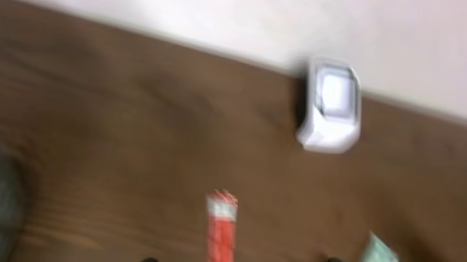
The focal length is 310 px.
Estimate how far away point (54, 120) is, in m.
0.41
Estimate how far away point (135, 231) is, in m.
0.39
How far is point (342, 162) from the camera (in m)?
0.54
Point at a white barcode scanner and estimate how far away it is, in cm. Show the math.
Pixel: (330, 127)
Endpoints: (325, 153), (340, 63)
Apparent size = sqrt((340 - 325)^2 + (153 - 63)^2) = 91 px
Real size ≈ 15.1 cm
Distance = focal length * real size / apparent size = 310 * 15.1 / 91 = 51.4 cm
